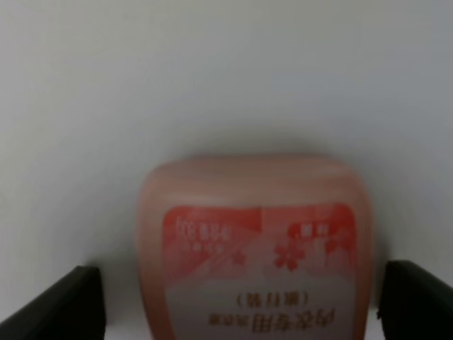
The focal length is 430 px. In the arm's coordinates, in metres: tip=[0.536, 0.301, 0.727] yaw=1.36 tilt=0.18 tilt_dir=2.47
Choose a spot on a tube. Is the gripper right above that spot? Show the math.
Tube: pixel (255, 247)
Where the gripper would land: (241, 278)
Offset right in the image ≈ -0.001 m
Offset up in the image ≈ 0.022 m
Image right, in the arm's axes = (cos(yaw), sin(yaw)) = (cos(1.36), sin(1.36)) = (0.209, 0.978)
Image up, in the arm's axes = (-sin(yaw), cos(yaw)) = (-0.978, 0.209)
Move = offset right · image right + offset up · image up = -0.001 · (0.209, 0.978) + 0.022 · (-0.978, 0.209) = (-0.022, 0.004) m
New position = tip + move = (0.536, 0.301) + (-0.022, 0.004) = (0.514, 0.305) m
Length of the move = √((-0.022)² + 0.004²) = 0.022 m
Lined up (within 0.02 m)? 0.022 ≥ 0.02, so no
